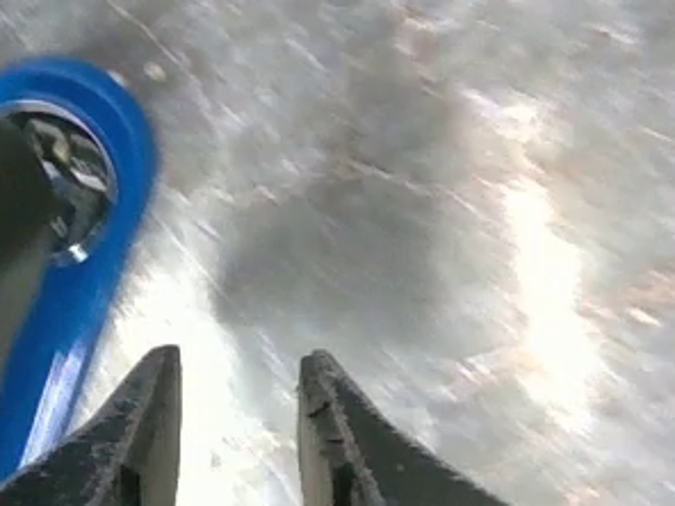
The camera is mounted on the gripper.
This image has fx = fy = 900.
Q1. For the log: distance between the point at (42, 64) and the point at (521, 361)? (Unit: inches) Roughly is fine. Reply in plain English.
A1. Around 4 inches.

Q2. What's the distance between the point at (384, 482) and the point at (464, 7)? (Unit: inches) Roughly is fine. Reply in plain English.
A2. ~4 inches

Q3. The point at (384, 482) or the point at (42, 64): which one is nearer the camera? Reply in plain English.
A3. The point at (384, 482) sits closer.

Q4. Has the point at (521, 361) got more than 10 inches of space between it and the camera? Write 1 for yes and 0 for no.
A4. 0

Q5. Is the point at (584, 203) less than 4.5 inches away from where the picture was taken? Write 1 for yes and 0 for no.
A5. 0

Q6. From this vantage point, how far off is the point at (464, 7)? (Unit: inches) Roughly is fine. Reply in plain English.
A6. 6 inches or so.

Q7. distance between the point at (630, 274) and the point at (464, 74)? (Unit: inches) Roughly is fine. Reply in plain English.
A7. Straight line: 2 inches.

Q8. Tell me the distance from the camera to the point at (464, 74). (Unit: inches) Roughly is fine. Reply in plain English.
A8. The camera is 6 inches from the point at (464, 74).

